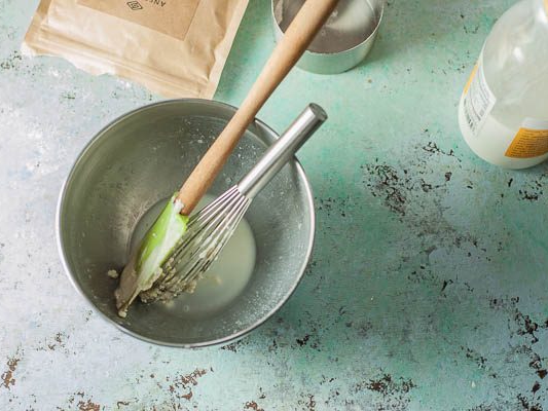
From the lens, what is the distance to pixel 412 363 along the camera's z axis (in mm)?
813

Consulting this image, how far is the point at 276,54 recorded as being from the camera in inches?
24.7

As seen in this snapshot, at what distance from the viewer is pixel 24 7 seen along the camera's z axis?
916mm

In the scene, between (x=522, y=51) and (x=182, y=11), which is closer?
(x=522, y=51)

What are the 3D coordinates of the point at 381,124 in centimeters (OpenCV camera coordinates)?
(14, -10, 88)

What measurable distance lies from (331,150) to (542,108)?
257 mm

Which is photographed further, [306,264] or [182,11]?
[182,11]

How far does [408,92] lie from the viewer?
89 centimetres

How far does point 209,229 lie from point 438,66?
379 mm

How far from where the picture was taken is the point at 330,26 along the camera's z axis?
2.98 feet

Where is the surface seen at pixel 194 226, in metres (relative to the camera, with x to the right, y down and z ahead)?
(-0.09, 0.02, 0.75)

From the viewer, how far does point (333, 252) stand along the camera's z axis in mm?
844

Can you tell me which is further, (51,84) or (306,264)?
(51,84)

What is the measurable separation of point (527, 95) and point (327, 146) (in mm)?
251

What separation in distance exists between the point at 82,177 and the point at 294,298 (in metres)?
0.28

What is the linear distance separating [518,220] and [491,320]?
0.42ft

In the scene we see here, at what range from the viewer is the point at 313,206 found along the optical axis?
721 mm

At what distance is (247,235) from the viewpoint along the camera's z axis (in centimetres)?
85

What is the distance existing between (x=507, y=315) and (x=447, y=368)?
0.10 meters

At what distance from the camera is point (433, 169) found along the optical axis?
86 centimetres

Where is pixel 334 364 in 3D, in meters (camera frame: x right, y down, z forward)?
(0.07, 0.19, 0.81)
